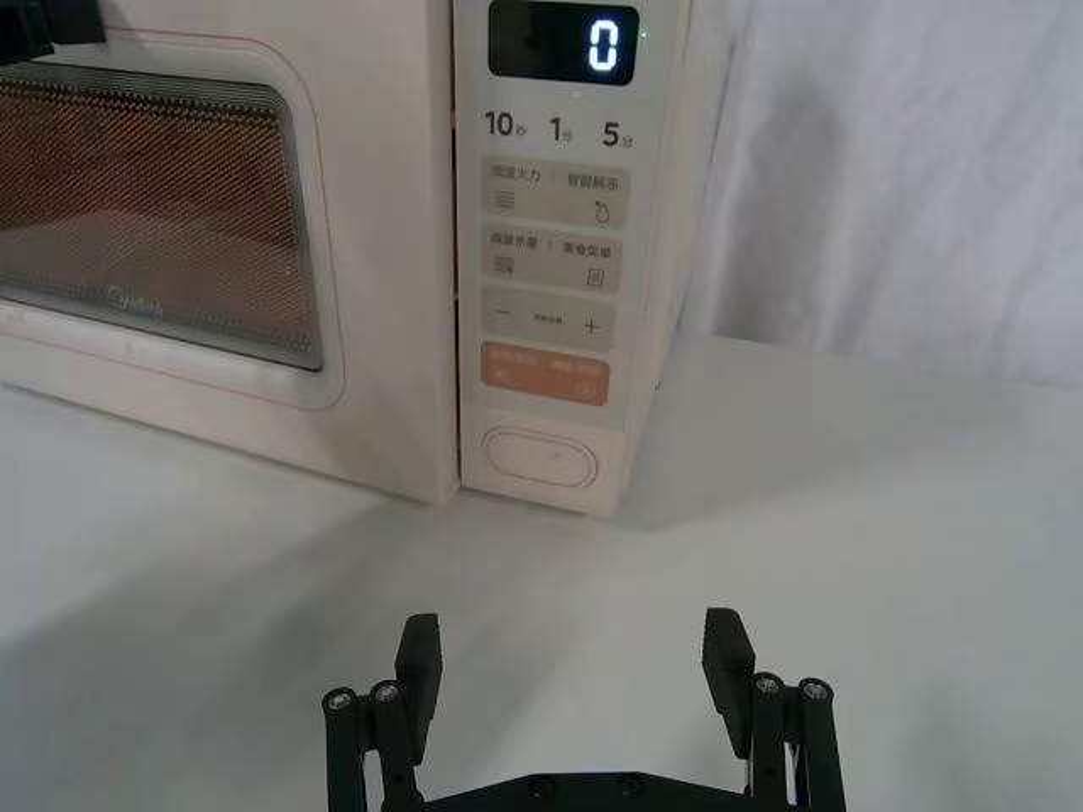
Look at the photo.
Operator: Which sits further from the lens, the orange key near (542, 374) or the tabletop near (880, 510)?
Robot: The tabletop.
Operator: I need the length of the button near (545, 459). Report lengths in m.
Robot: Roughly 0.056 metres.
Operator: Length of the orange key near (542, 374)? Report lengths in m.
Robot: Roughly 0.058 metres.
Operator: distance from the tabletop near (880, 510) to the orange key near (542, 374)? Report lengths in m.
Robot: Roughly 0.213 metres.
